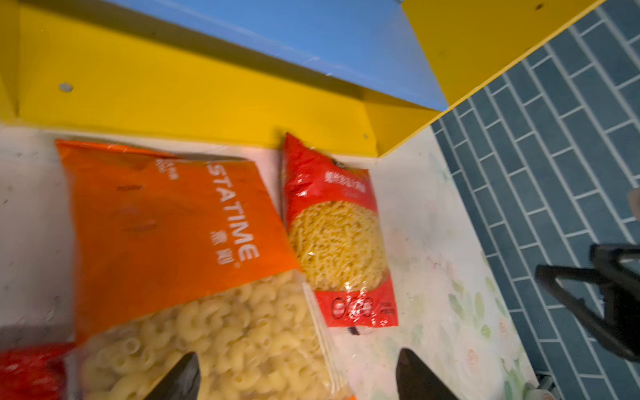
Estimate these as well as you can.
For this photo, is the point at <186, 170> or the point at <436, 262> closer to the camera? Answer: the point at <186, 170>
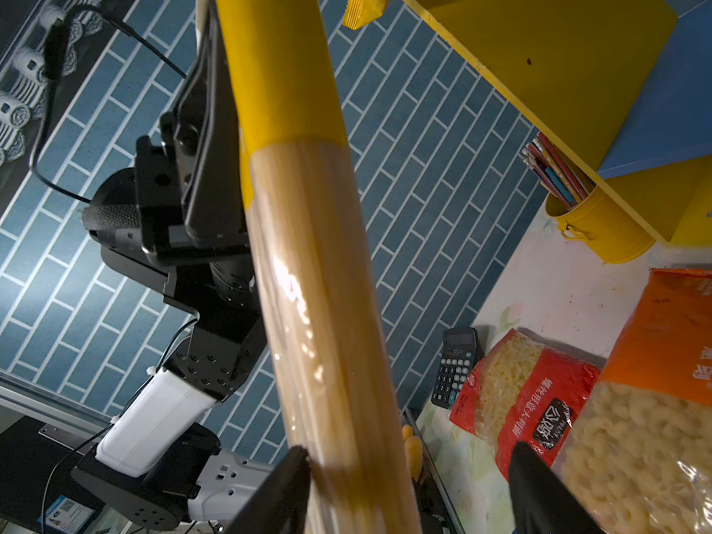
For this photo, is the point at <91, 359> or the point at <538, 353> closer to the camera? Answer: the point at <538, 353>
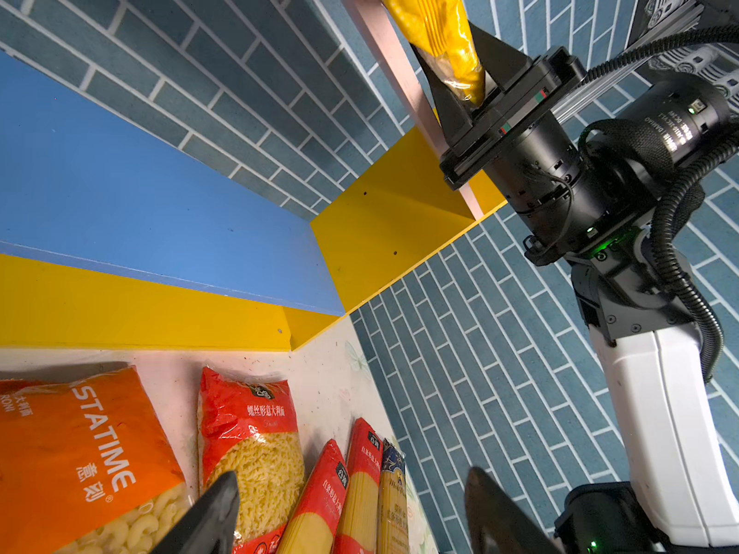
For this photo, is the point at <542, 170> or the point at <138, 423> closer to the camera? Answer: the point at <542, 170>
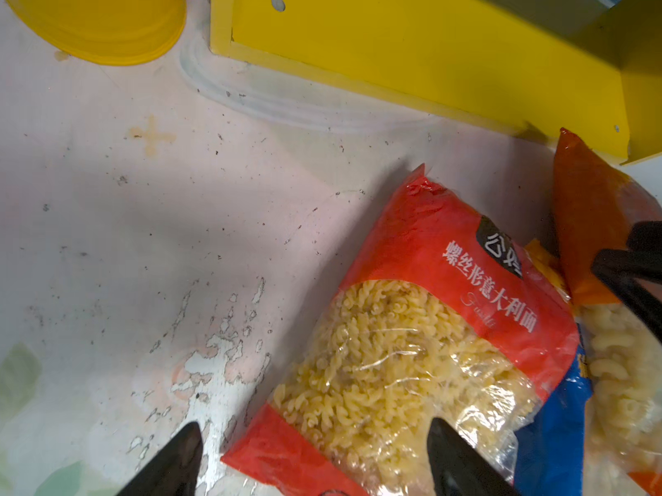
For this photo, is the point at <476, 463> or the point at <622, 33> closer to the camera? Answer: the point at <476, 463>
